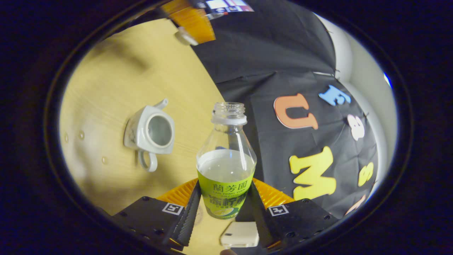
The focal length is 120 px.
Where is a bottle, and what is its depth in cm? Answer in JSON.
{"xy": [225, 155], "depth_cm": 9.4}
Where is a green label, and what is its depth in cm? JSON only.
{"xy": [224, 194], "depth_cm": 10.0}
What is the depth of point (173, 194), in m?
0.09
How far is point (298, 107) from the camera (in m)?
0.64
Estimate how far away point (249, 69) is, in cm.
75.7
